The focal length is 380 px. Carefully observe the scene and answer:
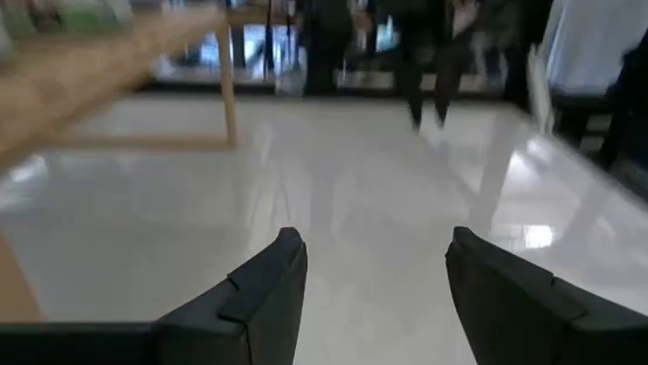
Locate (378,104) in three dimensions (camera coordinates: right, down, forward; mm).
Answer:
(91, -129, 626)

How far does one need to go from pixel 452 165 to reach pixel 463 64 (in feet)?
0.40

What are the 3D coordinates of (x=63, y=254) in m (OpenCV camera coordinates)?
(-0.203, 0.056, 0.302)

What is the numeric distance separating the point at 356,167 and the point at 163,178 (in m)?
0.21

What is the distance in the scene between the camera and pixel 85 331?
1.43 inches

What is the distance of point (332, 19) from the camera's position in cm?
60.7

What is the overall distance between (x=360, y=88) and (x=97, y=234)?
0.49 m

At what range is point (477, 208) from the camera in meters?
0.36

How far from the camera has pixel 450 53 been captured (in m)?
0.37

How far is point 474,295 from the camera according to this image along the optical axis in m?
0.09

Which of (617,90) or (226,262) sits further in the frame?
(617,90)

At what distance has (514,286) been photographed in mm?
69

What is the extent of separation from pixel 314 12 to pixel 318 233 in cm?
42.1

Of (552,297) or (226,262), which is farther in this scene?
(226,262)

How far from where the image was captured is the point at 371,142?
19.50 inches

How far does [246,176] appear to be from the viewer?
0.41 meters

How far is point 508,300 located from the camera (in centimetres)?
7.1

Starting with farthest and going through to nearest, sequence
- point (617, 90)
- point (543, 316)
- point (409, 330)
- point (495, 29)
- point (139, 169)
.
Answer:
1. point (617, 90)
2. point (139, 169)
3. point (495, 29)
4. point (409, 330)
5. point (543, 316)

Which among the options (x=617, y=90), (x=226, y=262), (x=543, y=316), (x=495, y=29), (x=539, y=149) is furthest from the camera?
(x=617, y=90)

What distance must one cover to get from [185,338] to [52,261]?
1.051 ft

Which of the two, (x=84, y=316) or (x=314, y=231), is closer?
(x=84, y=316)

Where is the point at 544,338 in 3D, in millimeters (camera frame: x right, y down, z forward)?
(36, 26, 60)

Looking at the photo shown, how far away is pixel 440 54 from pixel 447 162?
0.13 metres
